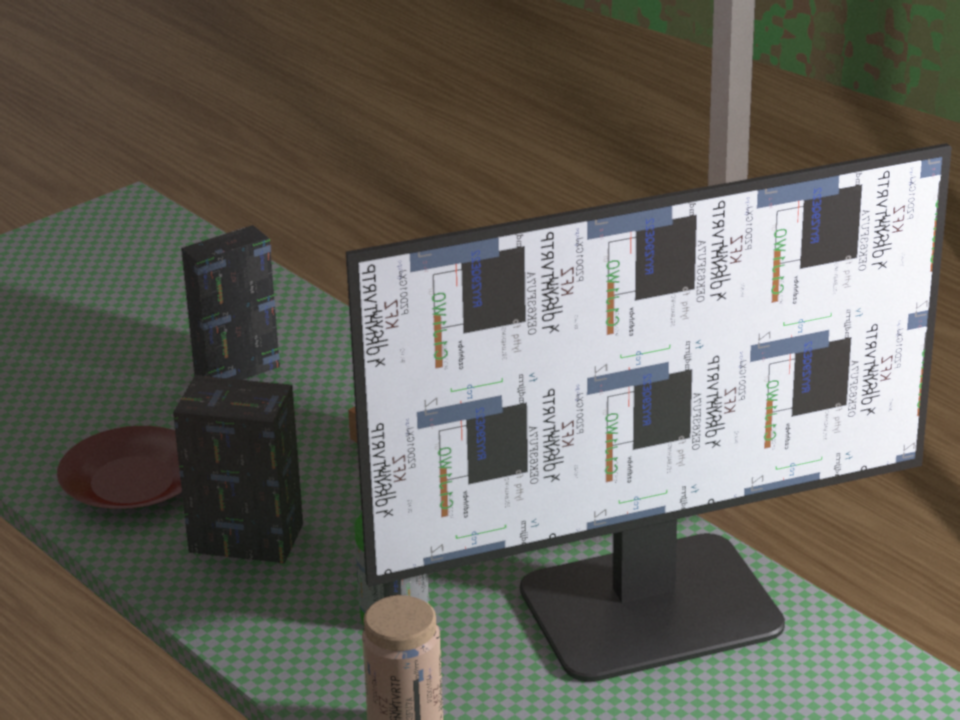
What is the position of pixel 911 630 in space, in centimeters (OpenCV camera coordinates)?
(65.9, 41.3, 356.7)

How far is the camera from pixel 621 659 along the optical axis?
2.15 meters

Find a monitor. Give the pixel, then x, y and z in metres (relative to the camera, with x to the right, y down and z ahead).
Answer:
[643, 390], at (0.146, 0.027, 2.085)

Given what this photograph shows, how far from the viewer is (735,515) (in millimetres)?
3831

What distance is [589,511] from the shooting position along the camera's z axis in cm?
213.5

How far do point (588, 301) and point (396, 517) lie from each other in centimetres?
25.9

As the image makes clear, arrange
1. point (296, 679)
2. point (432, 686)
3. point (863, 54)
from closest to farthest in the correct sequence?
1. point (432, 686)
2. point (296, 679)
3. point (863, 54)

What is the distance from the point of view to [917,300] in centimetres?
213.4

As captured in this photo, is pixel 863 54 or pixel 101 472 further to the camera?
pixel 863 54

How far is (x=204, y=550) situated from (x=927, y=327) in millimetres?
737

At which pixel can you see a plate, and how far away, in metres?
(122,467), 2.442 metres

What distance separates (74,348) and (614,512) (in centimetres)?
79.0

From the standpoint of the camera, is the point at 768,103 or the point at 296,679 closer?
the point at 296,679

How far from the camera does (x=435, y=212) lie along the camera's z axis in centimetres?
474.4

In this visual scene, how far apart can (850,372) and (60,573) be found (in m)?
1.91

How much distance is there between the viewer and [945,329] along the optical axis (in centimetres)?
431.2

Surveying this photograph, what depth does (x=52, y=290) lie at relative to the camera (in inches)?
108.96

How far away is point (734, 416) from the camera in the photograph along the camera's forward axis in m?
2.13

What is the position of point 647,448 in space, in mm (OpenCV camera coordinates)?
(152, 80, 2120)
